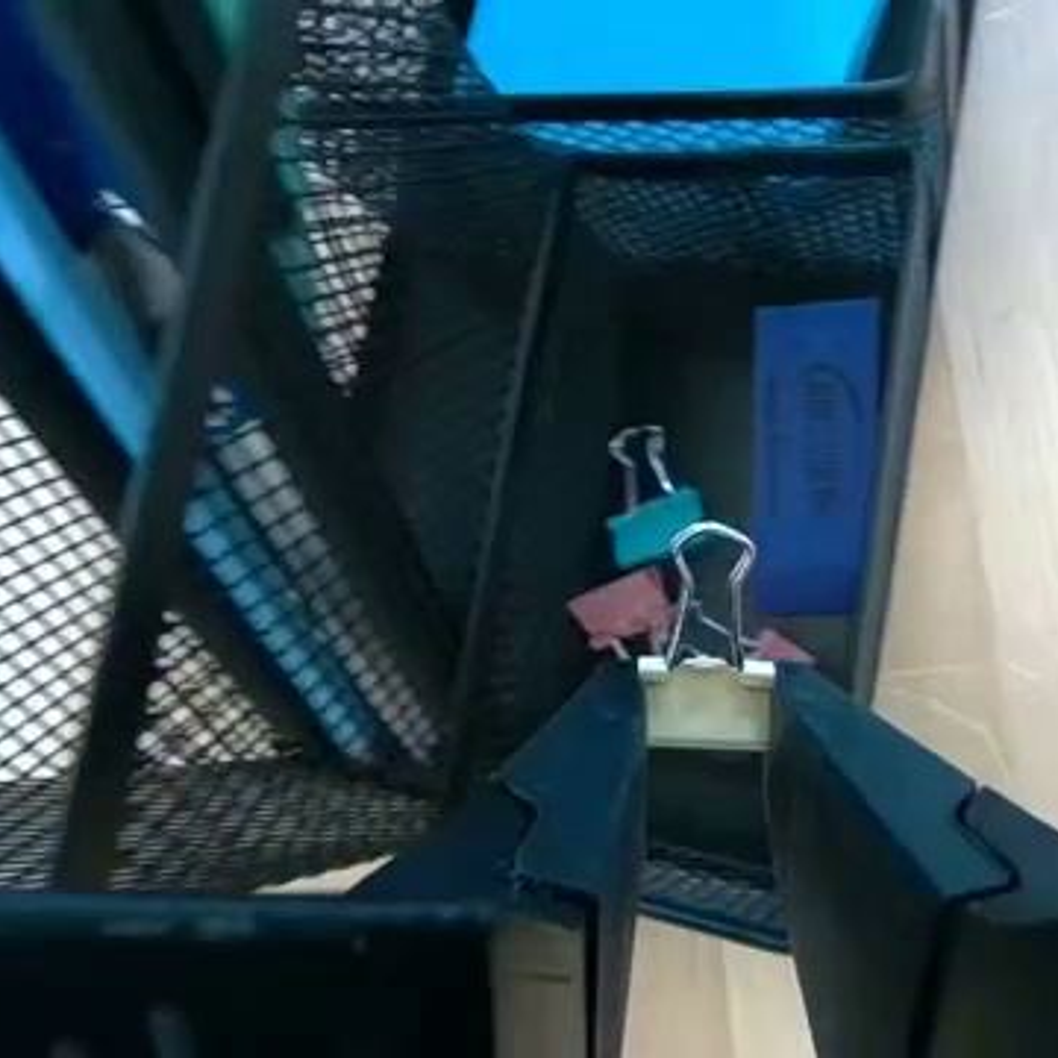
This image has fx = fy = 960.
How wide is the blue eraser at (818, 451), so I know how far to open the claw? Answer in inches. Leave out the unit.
0.8

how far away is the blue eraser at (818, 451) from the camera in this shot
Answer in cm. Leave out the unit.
15.9

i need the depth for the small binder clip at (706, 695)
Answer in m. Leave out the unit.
0.103

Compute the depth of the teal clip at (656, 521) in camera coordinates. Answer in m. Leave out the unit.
0.167

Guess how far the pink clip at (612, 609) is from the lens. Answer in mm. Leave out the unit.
166

